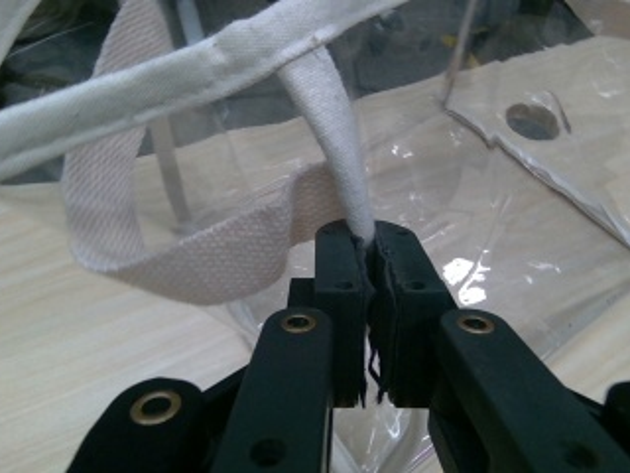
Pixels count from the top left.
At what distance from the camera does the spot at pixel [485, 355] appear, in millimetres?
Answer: about 65 mm
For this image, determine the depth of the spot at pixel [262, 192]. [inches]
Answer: about 12.2 in
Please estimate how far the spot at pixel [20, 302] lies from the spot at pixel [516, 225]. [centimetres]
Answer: about 32.4 cm
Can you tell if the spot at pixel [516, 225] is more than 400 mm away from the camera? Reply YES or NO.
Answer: NO
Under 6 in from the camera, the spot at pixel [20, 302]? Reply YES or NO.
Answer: NO
